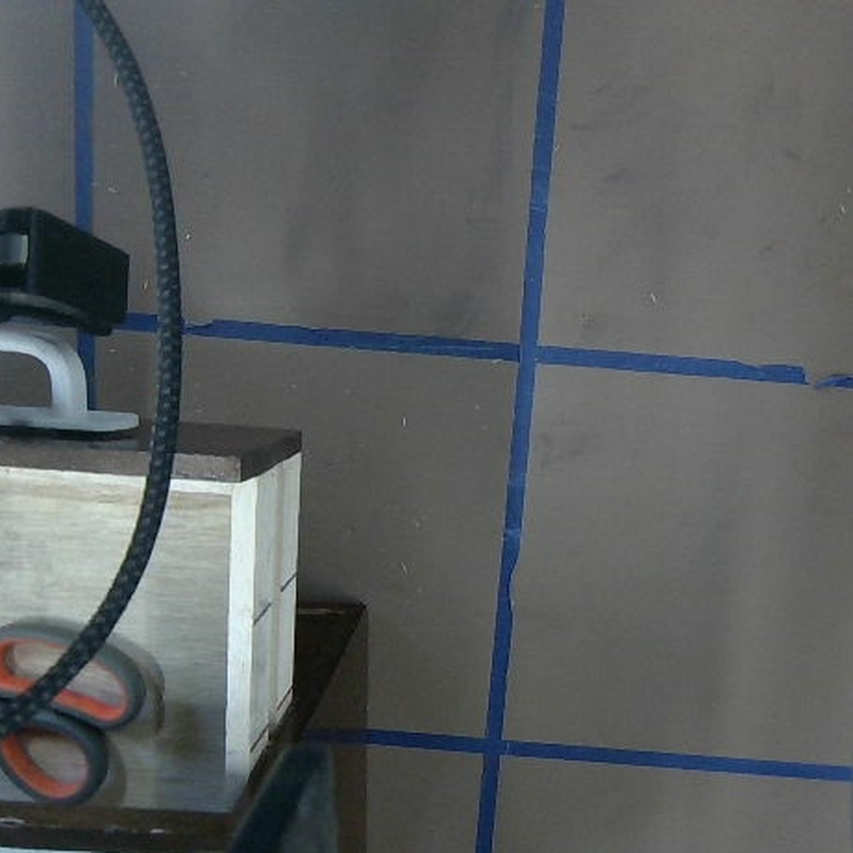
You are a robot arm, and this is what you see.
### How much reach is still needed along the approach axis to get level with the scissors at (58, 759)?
7.8 inches

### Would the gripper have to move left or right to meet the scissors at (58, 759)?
left

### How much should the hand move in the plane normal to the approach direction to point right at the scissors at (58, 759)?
left by 8.5 inches / down by 3.9 inches

